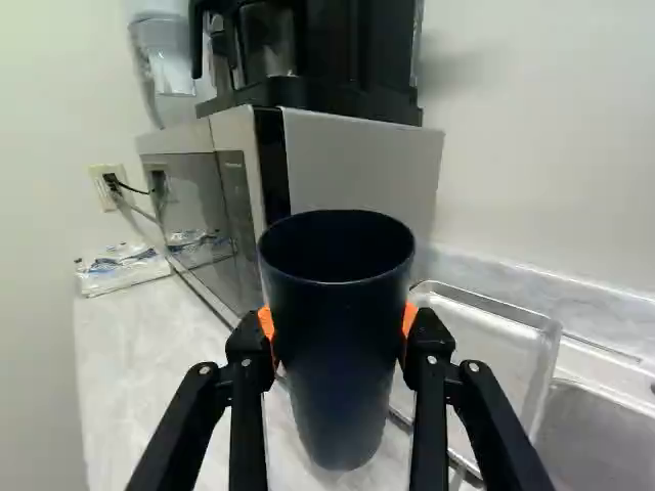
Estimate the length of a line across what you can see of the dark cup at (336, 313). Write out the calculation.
True span ≈ 17.7 cm
Edges: (336, 211), (336, 469)
Span in pixels = 469 − 211 = 258 px
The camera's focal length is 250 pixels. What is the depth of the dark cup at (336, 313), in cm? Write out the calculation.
Depth = focal length × true span ÷ span in pixels = 250 × 17.7 ÷ 258 = 17.2 cm
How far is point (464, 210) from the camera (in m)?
0.506
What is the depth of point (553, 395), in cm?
32.3
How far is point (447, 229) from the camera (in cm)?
54.1
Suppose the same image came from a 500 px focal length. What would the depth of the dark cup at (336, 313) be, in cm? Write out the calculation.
Depth = focal length × true span ÷ span in pixels = 500 × 17.7 ÷ 258 = 34.3 cm
